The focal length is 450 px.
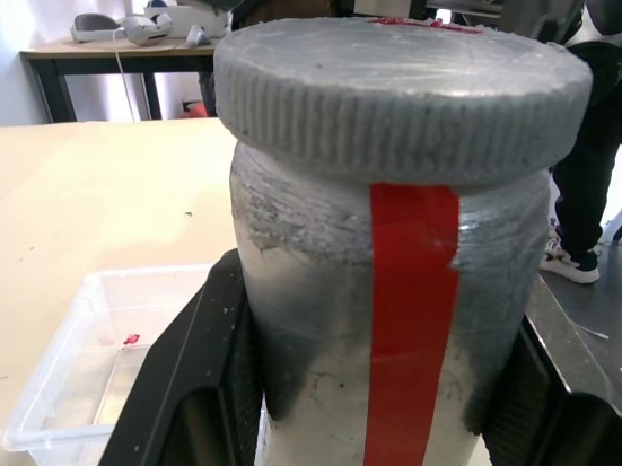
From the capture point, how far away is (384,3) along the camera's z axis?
0.127 meters

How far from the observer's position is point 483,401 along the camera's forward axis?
0.069m

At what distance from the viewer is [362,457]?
71mm

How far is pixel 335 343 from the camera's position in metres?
0.060

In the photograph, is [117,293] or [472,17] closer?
[472,17]

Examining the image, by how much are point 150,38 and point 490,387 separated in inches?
46.65

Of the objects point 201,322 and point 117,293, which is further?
point 117,293

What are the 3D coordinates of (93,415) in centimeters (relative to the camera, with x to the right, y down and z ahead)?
(-10.8, 9.1, 22.4)

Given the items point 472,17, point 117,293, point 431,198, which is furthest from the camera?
point 117,293

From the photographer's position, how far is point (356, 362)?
6.1 centimetres

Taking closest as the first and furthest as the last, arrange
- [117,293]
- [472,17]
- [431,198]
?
1. [431,198]
2. [472,17]
3. [117,293]

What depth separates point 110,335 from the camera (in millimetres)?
247

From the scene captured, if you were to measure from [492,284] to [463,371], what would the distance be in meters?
0.014

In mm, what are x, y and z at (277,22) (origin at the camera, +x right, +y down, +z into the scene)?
(-6, -35, 74)

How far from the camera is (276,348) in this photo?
6.7 cm

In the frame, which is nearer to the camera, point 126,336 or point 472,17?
point 472,17

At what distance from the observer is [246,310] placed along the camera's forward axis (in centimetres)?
7.0

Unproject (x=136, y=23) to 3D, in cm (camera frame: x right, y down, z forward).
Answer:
(-40.3, -48.5, 102.1)

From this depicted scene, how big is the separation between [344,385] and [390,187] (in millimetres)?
30

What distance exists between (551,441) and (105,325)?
0.770 ft

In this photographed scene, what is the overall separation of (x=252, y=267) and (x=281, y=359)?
0.050 ft

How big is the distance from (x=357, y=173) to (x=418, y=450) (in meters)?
0.048

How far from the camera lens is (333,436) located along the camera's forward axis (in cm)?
7.0
